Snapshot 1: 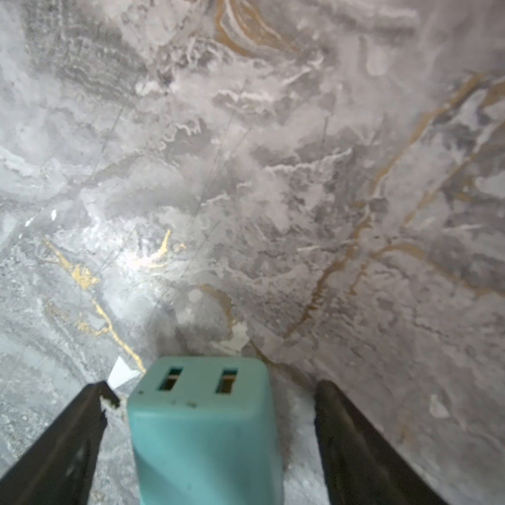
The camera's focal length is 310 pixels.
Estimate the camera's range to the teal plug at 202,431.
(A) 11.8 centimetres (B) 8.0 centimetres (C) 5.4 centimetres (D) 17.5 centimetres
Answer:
(B)
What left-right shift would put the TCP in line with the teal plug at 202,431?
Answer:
left: 0.4 centimetres
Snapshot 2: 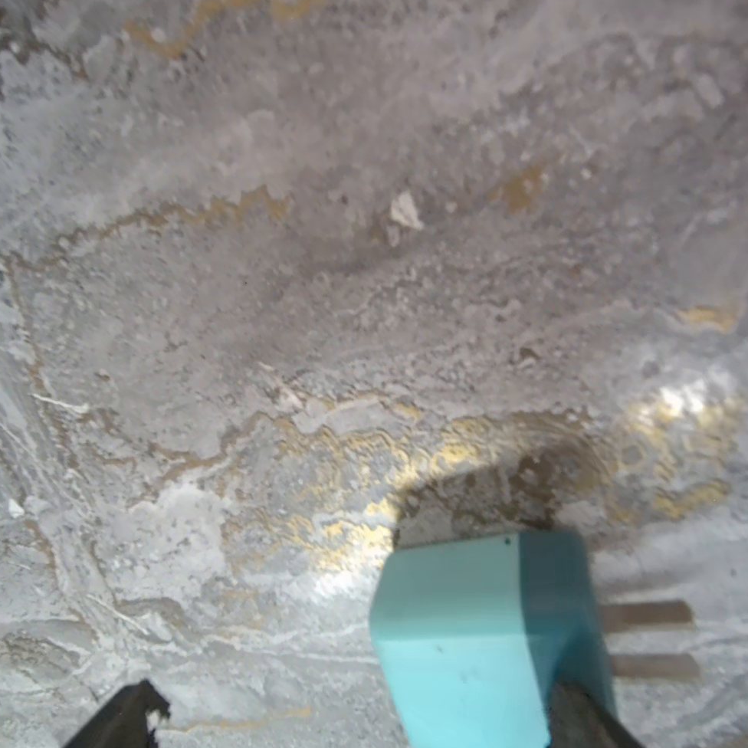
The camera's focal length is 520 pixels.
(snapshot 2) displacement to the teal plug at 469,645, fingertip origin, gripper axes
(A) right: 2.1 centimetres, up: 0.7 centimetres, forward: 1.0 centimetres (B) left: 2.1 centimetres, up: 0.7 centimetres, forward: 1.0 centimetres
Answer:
(A)
